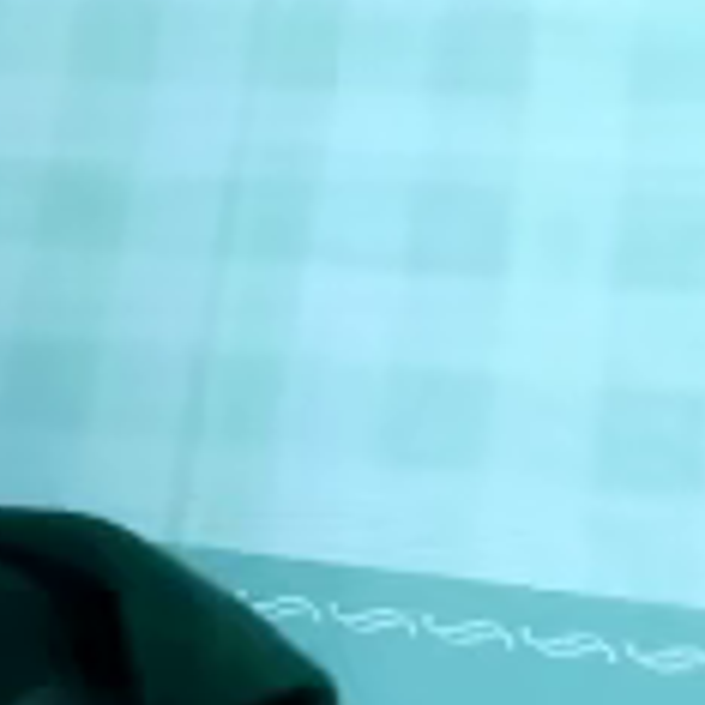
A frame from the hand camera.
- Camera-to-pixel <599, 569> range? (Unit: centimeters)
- 52.7 centimetres
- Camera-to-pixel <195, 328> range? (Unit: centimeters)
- 57.1 centimetres
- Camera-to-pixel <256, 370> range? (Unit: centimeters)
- 56.3 centimetres
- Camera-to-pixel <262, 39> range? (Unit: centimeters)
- 60.9 centimetres
